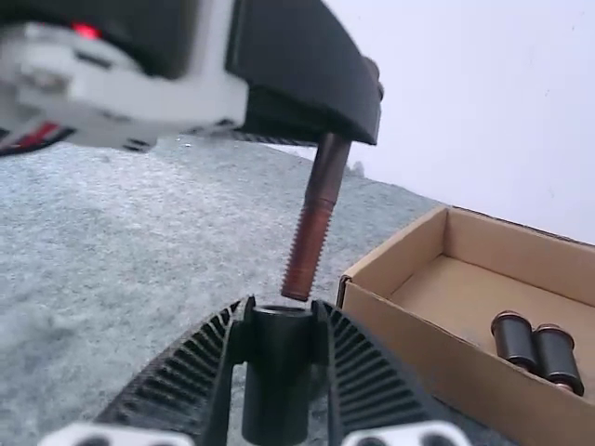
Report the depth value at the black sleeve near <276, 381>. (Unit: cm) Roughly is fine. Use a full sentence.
From the lens, the black sleeve near <276, 381> is about 12 cm away.

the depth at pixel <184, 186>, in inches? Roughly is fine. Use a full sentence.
Pixel <184, 186> is at a depth of 18 in.

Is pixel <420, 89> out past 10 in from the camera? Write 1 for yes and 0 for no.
1

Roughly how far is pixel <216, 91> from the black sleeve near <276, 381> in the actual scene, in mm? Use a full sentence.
A string stretched from pixel <216, 91> to the black sleeve near <276, 381> would measure 82 mm.

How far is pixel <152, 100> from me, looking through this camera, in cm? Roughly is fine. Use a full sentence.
Relative to the camera, pixel <152, 100> sits at a depth of 6 cm.

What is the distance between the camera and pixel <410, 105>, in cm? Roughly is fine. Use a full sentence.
The camera sees pixel <410, 105> at a depth of 47 cm.

